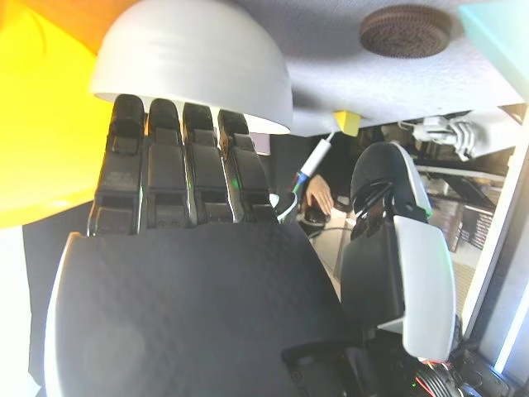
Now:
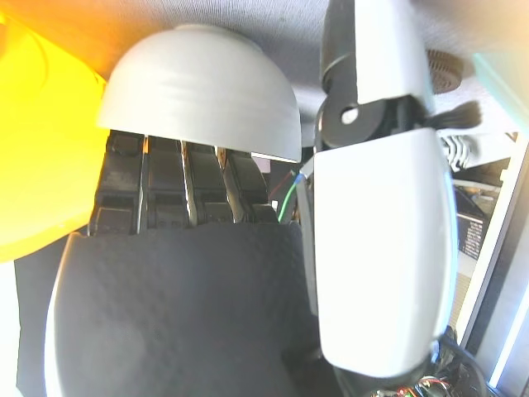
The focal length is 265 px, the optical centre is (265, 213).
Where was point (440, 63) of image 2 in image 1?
[424, 17]
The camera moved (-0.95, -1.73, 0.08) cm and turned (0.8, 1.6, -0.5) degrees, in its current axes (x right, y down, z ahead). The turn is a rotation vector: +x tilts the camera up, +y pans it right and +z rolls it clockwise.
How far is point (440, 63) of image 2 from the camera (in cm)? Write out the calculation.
In image 1: (424, 17)
Lens distortion: too large to triangulate
Depth by eye: about 11.5 cm
